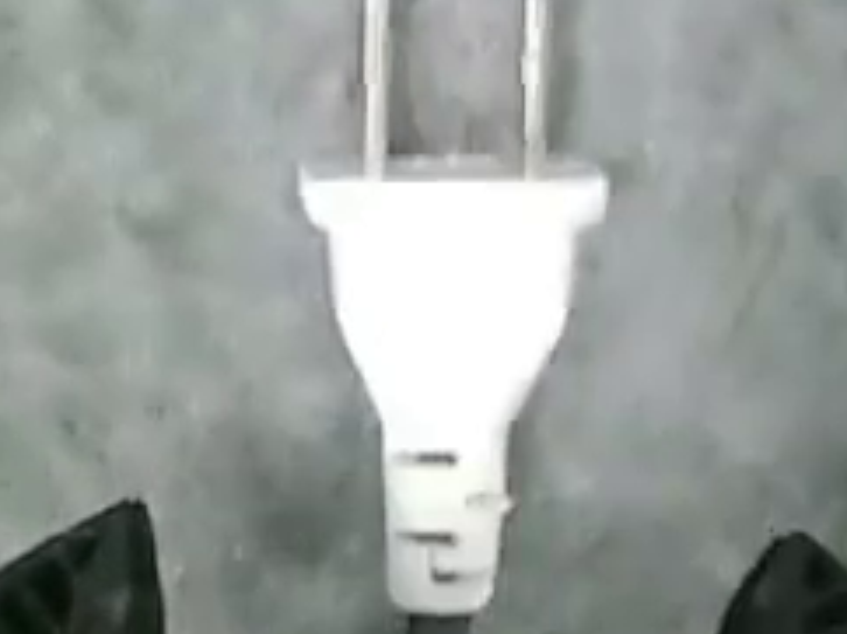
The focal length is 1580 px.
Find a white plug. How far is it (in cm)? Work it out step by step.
Position in the image: (453, 246)
Edges: (330, 256), (565, 325)
Apparent size = √((565 − 330)² + (325 − 256)²) = 245 px
Actual size ≈ 2.2 cm
Depth = focal length × actual size ÷ apparent size = 1580 × 2.2 ÷ 245 = 14.2 cm
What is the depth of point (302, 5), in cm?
13.5
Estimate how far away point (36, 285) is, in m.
0.140
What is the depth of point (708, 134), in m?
0.144
